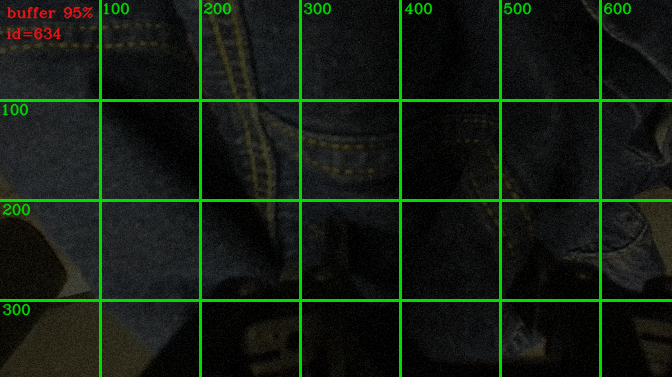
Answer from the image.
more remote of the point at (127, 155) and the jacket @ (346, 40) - the point at (127, 155)
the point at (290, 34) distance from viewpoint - 5 in
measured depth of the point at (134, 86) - 6 in
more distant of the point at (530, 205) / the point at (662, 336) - the point at (530, 205)
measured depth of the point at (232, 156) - 6 in
